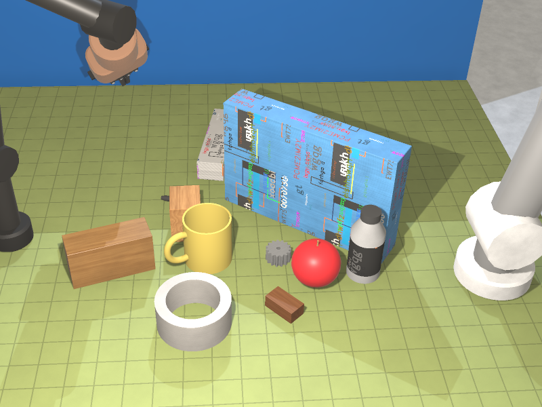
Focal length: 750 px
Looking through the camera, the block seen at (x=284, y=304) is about 108cm away.
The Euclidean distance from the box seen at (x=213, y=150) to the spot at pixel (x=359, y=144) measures 34cm.
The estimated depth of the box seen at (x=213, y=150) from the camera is 135cm.
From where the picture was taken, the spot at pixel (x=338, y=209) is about 117cm away.
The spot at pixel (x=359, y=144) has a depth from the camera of 109cm.
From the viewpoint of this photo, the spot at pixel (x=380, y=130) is 148cm away.
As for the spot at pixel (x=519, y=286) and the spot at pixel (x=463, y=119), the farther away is the spot at pixel (x=463, y=119).
